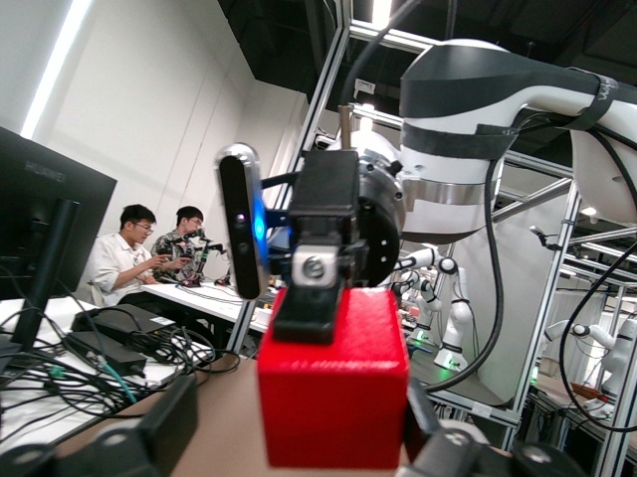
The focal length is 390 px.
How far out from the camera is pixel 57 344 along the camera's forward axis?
862 mm

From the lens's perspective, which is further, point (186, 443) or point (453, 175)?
point (453, 175)

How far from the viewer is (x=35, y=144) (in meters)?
0.736

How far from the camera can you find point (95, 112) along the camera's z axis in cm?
287.0

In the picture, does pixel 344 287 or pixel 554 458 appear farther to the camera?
pixel 344 287

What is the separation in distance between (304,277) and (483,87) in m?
0.265

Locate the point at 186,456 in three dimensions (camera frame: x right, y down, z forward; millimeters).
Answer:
(-219, 347, 620)

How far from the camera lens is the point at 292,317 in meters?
0.133

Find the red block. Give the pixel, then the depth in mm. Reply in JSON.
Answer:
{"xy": [332, 382], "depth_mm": 124}

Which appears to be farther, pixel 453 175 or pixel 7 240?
pixel 7 240

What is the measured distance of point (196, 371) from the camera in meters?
1.001

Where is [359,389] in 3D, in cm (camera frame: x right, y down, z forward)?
(1.2, 4.8, 12.6)

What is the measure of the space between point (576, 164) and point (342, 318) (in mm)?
403

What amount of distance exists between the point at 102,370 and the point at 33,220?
1.072 feet

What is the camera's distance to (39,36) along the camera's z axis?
229.0cm

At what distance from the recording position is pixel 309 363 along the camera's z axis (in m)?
0.124

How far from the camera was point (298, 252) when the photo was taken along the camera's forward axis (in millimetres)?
147

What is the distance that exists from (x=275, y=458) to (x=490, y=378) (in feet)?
7.595
